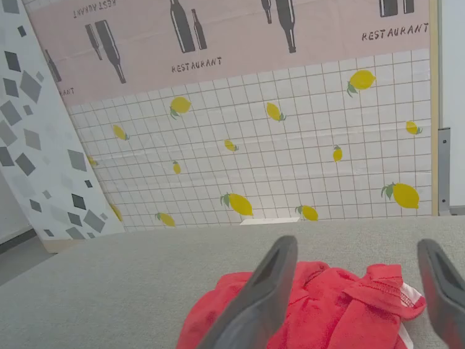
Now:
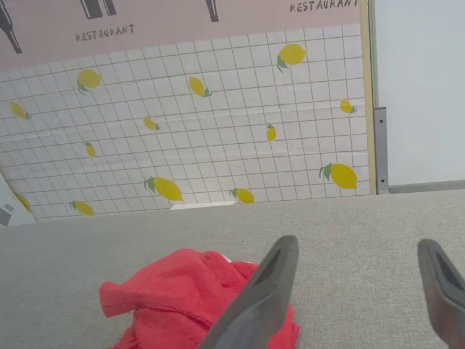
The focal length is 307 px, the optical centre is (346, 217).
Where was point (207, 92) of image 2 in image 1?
[282, 117]
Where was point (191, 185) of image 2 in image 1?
[261, 201]
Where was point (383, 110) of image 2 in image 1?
[447, 130]
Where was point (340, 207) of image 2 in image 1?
[419, 226]
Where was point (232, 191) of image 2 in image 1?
[298, 208]
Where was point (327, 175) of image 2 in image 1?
[389, 195]
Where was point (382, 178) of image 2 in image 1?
[444, 198]
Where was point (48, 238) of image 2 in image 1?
[153, 245]
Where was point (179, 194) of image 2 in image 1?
[250, 210]
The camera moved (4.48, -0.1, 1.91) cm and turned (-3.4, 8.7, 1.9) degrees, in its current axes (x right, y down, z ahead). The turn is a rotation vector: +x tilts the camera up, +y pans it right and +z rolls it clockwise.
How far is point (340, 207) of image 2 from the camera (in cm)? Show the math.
Same point in image 1: (419, 226)
Lens distortion: small
With the camera's turn undone = (419, 226) rotated by (3.4, -8.7, -1.9) degrees = (371, 206)
Parallax in x = 371 − 340 = 31 px
Pixels from centre = 371 − 346 = 25 px
Depth = (focal length × move right − pixels from centre × move ahead) ÷ parallax = (307 × 4.48 − 25 × 1.91) ÷ 31 = (1375.36 − 47.75) ÷ 31 = 1327.61 ÷ 31 = 42.8 cm
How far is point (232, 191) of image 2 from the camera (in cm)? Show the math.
Same point in image 1: (298, 208)
Lens distortion: small
With the camera's turn undone = (298, 208) rotated by (3.4, -8.7, -1.9) degrees = (248, 191)
Parallax in x = 248 − 232 = 16 px
Pixels from centre = 248 − 346 = -98 px
Depth = (focal length × move right − pixels from centre × move ahead) ÷ parallax = (307 × 4.48 − (-98) × 1.91) ÷ 16 = (1375.36 − (-187.18)) ÷ 16 = 1562.54 ÷ 16 = 97.7 cm
